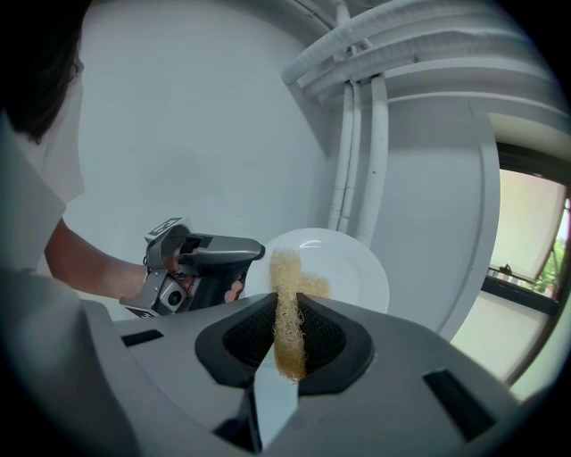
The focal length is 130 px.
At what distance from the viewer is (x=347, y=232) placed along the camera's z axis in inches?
26.59

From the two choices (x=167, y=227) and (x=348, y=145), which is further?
(x=348, y=145)

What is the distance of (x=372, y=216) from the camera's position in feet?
1.83

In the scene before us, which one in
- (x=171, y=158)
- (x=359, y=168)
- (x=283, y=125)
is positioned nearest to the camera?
(x=171, y=158)

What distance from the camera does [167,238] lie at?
147 millimetres

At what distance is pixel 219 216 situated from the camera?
65.5cm

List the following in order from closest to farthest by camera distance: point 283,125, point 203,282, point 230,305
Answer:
point 230,305 → point 203,282 → point 283,125

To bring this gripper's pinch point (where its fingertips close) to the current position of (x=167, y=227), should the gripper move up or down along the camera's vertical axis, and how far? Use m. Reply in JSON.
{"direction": "up", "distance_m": 0.054}

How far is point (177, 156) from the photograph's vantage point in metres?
0.47

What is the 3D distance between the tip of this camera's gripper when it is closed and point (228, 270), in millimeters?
82

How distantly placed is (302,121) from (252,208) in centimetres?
72.0

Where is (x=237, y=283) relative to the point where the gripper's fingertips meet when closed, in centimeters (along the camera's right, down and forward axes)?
(-5.3, 1.6, 4.8)

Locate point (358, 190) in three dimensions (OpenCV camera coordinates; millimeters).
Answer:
(372, -194, 634)

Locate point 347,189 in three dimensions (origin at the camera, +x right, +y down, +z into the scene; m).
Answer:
(0.323, -0.202, 0.658)

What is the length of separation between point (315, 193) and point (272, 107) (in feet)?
2.19

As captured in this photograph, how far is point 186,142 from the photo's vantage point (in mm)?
477

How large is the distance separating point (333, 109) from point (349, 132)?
0.56 meters

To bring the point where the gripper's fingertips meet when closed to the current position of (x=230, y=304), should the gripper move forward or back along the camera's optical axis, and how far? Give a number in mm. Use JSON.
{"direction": "back", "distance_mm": 26}

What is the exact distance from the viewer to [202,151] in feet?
1.75

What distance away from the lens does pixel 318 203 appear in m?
1.05

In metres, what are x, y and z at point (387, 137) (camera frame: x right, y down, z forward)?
(0.495, -0.440, 0.489)

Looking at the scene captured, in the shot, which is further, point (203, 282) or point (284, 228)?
point (284, 228)

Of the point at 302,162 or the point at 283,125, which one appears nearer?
the point at 283,125

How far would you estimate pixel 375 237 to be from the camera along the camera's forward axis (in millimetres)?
716

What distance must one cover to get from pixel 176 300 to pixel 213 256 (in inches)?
2.92

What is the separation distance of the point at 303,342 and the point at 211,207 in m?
0.69

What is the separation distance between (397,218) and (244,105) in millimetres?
1052
